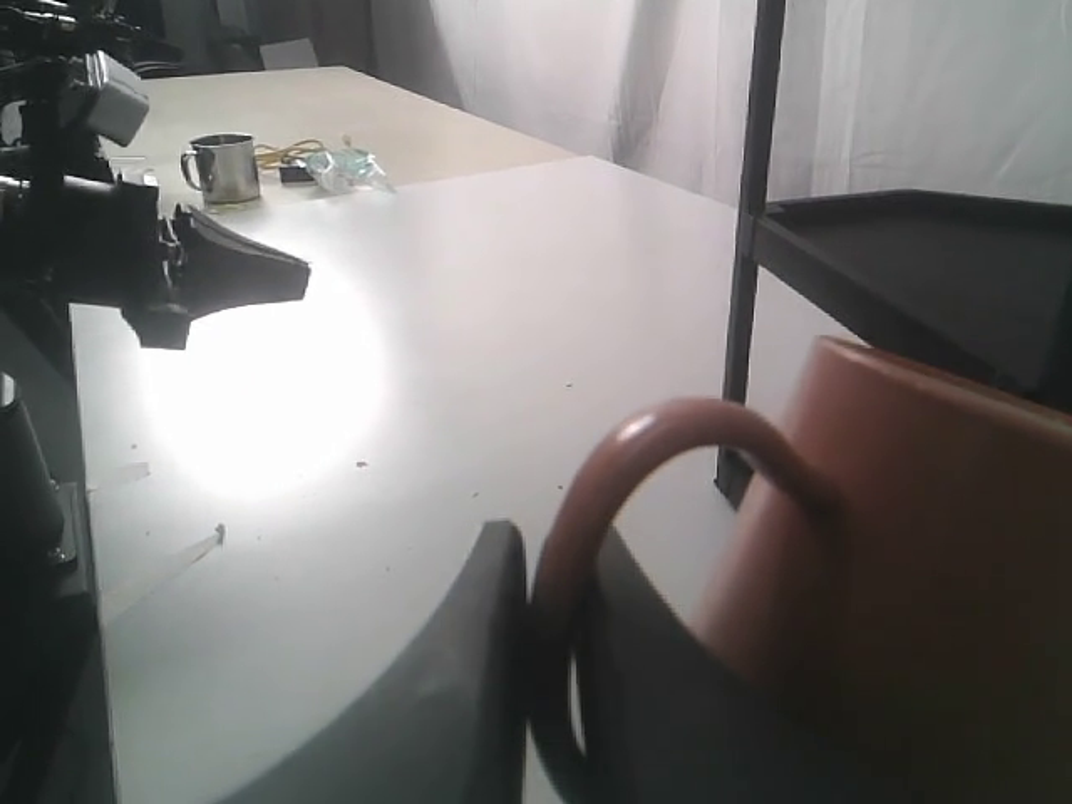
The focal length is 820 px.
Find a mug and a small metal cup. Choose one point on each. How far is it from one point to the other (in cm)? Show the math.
Mug: pixel (891, 652), depth: about 10.3 cm
Small metal cup: pixel (225, 158), depth: about 117.9 cm
Difference in the image plane: about 58.6 cm
Depth difference = 117.9 - 10.3 = 107.6 cm
Total distance = sqrt(difference in the image plane^2 + depth difference^2) = sqrt(58.6^2 + 107.6^2) = 122.5 cm
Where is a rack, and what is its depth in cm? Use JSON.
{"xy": [955, 283], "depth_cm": 35.7}
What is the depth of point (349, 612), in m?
0.44
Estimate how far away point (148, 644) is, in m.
0.42
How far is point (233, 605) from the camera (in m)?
0.45
